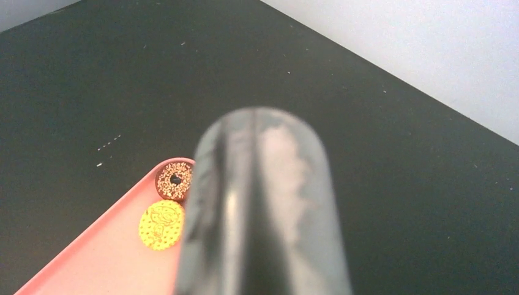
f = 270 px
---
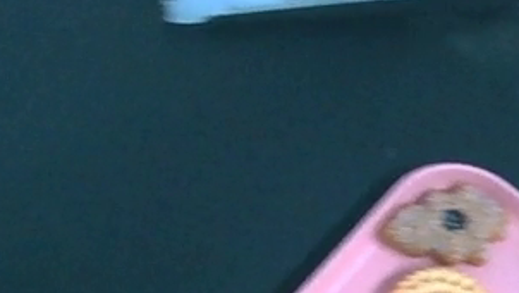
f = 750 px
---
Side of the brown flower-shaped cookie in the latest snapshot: right.
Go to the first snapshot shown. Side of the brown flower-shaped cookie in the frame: left.
